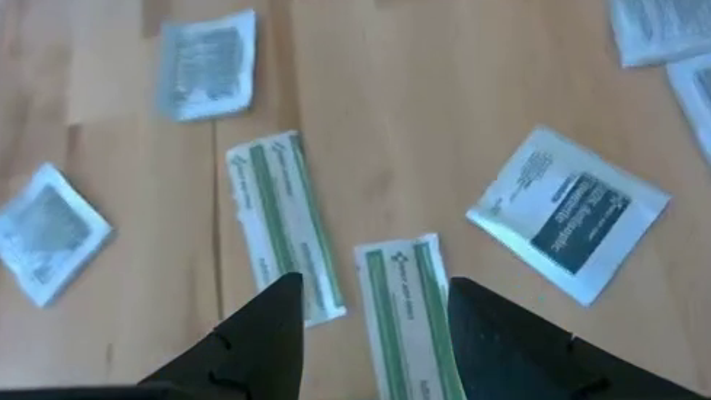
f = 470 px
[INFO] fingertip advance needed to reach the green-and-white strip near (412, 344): 5.9cm
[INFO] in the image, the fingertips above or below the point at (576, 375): Above
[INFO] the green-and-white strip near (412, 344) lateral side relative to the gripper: Right
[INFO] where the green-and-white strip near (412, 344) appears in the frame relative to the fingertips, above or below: Below
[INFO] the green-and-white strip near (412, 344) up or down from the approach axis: Down
